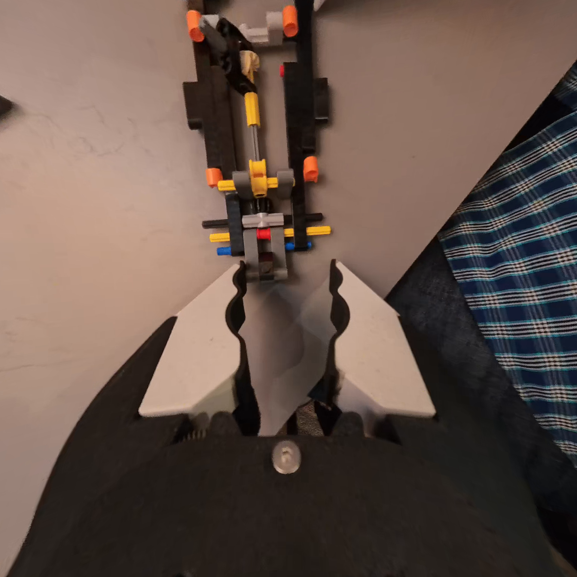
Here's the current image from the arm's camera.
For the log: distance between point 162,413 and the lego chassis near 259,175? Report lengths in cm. Roughly 12.1cm
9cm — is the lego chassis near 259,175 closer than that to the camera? No
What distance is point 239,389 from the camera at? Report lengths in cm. Roughly 7.2cm
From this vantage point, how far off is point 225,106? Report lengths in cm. Roughly 13.5cm
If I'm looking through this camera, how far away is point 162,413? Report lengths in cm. Roughly 6.1cm
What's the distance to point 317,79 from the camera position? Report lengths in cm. Roughly 13.6cm
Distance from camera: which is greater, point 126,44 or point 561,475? Point 561,475
